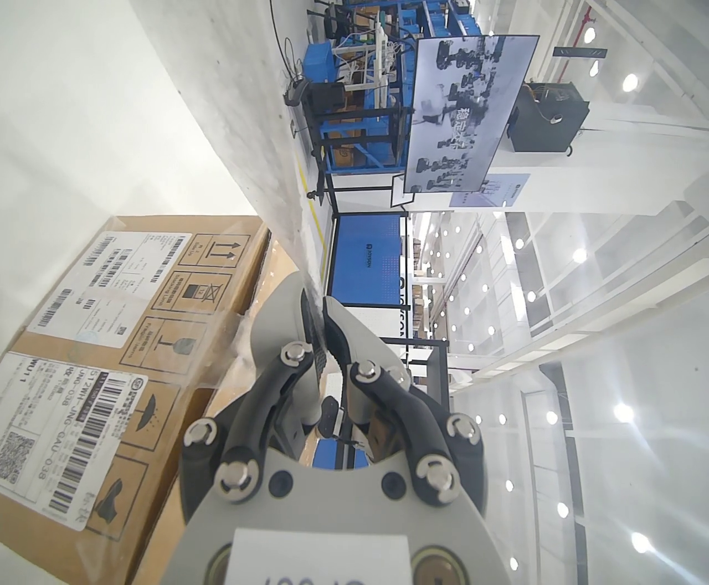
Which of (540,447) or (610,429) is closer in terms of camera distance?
(610,429)

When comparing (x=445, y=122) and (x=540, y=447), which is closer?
(x=445, y=122)

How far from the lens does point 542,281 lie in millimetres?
4679

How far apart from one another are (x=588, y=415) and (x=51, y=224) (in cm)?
573.7

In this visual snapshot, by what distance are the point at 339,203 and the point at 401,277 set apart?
1491 mm

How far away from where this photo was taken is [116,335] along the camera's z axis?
0.163m

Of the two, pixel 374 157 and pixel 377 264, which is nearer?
pixel 374 157

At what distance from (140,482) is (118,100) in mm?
317

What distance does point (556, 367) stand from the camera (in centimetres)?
443.3

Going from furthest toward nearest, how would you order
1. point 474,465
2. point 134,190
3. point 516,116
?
point 516,116
point 134,190
point 474,465

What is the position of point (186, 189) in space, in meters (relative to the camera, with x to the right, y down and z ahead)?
(-0.193, -0.137, 0.329)

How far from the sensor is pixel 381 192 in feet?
12.065

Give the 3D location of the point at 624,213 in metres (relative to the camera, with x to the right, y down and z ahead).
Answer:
(4.081, -1.199, 3.489)

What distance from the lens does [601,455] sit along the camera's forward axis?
3.499 meters

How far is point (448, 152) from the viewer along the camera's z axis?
2.508m

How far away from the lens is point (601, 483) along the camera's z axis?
339.5cm

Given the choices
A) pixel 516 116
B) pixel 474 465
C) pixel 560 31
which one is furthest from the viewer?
pixel 560 31

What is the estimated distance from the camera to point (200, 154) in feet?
1.139

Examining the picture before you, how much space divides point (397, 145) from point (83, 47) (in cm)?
264.7

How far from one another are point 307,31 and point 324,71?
593mm

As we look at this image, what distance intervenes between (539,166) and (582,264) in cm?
221.1

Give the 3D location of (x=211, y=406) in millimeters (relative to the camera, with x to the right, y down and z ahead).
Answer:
(-70, 60, 143)

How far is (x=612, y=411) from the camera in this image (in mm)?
3476
